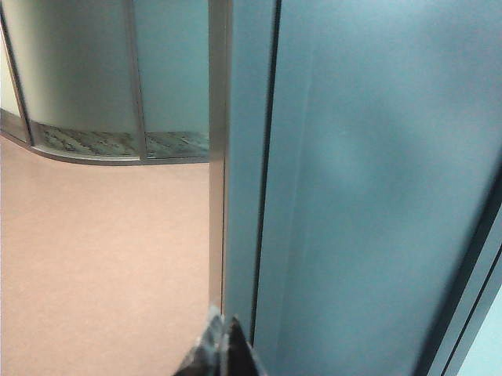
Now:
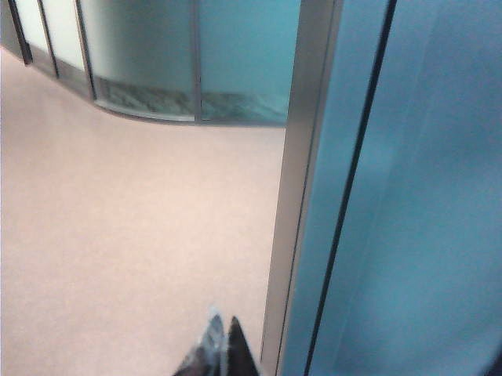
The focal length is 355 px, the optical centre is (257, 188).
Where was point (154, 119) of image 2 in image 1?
[98, 161]
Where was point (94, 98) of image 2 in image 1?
[32, 143]
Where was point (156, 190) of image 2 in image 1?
[103, 237]
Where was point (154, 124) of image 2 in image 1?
[98, 166]
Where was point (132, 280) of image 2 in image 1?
[81, 337]
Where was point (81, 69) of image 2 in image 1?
[17, 115]
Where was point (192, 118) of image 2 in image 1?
[137, 158]
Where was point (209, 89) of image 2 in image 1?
[153, 129]
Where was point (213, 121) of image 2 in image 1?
[160, 159]
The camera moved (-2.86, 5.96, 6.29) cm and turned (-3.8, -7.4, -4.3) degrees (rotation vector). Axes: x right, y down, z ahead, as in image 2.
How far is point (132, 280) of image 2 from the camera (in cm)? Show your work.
Same point in image 1: (81, 337)
Lens distortion: small
With the camera's turn undone = (81, 337) rotated by (3.8, 7.4, 4.3) degrees = (129, 292)
Shift in y = 292 - 280 = 12 px
Pixels from centre = 292 - 188 = 104 px
Depth = (focal length * move down - pixels from centre * move ahead) / shift = (355 * 5.96 - 104 * 6.29) / 12 = (2115.8 - 654.16) / 12 = 1461.64 / 12 = 121.8 cm
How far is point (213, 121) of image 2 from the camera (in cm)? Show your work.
Same point in image 1: (160, 159)
Lens distortion: small
With the camera's turn undone = (160, 159) rotated by (3.8, 7.4, 4.3) degrees = (210, 131)
Shift in y = 131 - 121 = 10 px
Pixels from centre = 131 - 188 = -57 px
Depth = (focal length * move down - pixels from centre * move ahead) / shift = (355 * 5.96 - (-57) * 6.29) / 10 = (2115.8 - (-358.53)) / 10 = 2474.33 / 10 = 247.4 cm
